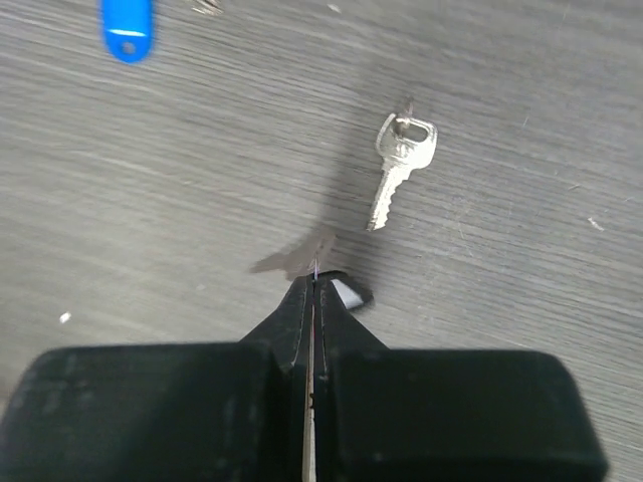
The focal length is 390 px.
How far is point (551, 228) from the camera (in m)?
0.17
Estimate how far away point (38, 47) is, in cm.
17.8
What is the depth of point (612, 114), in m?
0.16
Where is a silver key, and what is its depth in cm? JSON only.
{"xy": [405, 155], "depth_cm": 17.0}
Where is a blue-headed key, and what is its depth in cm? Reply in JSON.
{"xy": [128, 22], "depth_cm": 16.7}
